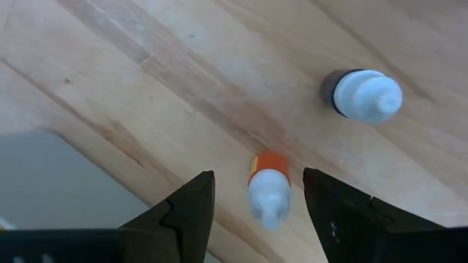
**Question:** In the real world, how wide is the small orange bottle?
A: 0.030 m
B: 0.015 m
**Answer:** B: 0.015 m

**Question:** Checking: how far is the small orange bottle from my camera right now?
A: 0.055 m
B: 0.087 m
**Answer:** B: 0.087 m

